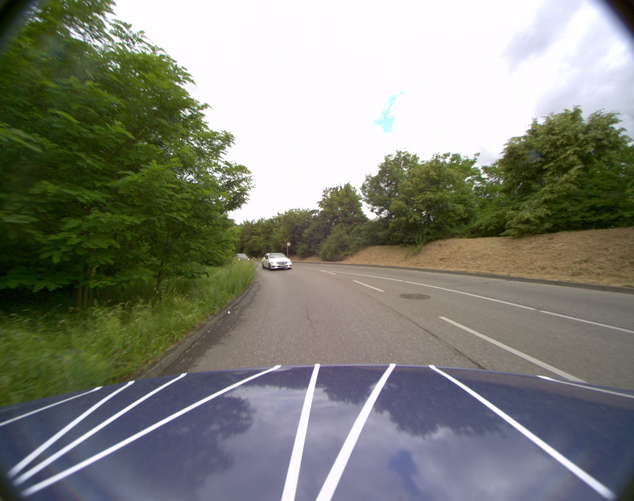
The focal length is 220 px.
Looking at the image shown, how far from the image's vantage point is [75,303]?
215 inches

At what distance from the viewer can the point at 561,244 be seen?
1006 centimetres

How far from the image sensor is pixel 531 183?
1307 cm

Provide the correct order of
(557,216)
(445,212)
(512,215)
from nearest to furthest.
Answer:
(557,216)
(512,215)
(445,212)

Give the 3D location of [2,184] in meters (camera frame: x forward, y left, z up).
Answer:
(3.16, 4.48, 0.97)

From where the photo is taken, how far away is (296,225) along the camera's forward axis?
33.9 metres

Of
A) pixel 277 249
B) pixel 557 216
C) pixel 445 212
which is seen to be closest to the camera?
pixel 557 216

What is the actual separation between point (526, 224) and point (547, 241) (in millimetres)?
1877

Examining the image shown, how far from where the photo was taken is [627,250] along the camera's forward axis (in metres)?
8.08

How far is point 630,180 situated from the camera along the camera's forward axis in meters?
8.95

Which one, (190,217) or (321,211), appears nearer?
(190,217)

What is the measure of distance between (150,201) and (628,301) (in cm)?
1091

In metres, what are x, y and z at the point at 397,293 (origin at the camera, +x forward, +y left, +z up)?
(7.79, -2.78, -1.40)

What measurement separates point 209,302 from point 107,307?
108 inches

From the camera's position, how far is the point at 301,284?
10.9m

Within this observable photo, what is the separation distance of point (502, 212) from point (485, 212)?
17.0 feet

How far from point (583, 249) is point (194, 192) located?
14314 millimetres

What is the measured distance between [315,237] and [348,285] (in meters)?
19.6

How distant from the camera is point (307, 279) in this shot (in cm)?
1249

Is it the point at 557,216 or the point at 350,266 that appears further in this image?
the point at 350,266

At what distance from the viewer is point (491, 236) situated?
14.6 metres

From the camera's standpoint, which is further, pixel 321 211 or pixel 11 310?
pixel 321 211

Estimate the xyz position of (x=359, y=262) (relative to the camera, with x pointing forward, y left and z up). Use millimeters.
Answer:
(21145, -3889, -882)
